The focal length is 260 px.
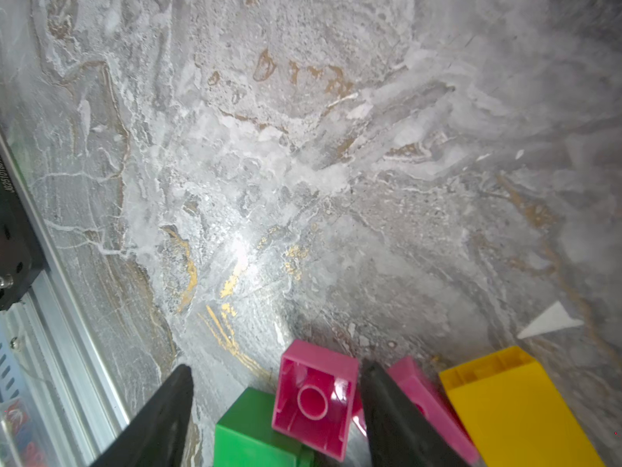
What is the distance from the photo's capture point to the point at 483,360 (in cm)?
11.6

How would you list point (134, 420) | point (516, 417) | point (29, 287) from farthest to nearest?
point (29, 287), point (516, 417), point (134, 420)

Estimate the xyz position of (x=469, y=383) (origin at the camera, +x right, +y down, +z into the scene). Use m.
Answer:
(0.057, 0.052, 0.107)

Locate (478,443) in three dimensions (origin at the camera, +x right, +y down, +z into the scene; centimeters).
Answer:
(5.9, 7.1, 10.6)

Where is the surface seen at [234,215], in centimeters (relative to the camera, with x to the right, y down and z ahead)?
(-4.5, -1.0, 14.6)

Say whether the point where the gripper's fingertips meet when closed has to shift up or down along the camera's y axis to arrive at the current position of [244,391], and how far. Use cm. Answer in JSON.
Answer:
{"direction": "down", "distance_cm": 3.1}

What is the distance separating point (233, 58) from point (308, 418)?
0.592 feet

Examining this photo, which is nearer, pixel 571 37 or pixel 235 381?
pixel 571 37

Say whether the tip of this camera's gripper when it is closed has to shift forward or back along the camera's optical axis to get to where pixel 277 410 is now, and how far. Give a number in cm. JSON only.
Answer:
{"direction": "forward", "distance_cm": 2.1}

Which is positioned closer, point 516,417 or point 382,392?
point 382,392

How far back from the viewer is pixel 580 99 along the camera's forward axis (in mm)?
113

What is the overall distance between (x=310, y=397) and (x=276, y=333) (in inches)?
1.35

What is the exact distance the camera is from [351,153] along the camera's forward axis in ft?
0.432

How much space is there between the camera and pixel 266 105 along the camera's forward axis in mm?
142

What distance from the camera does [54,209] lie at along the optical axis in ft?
0.608

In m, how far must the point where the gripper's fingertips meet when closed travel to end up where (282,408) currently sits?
0.034

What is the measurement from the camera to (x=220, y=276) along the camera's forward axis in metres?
0.148

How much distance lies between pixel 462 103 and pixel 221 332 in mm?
161

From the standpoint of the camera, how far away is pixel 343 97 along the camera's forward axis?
0.133 m

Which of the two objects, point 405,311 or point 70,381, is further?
point 70,381

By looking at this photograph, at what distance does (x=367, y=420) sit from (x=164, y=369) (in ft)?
0.431

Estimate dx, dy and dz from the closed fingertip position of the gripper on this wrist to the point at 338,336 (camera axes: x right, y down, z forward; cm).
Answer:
(2.7, -0.1, 3.9)

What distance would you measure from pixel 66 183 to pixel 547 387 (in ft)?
0.982

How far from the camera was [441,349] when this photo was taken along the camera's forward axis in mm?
123

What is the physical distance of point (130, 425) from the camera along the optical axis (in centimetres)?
6.1

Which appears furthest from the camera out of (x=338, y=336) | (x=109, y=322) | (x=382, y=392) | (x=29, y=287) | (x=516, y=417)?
(x=29, y=287)
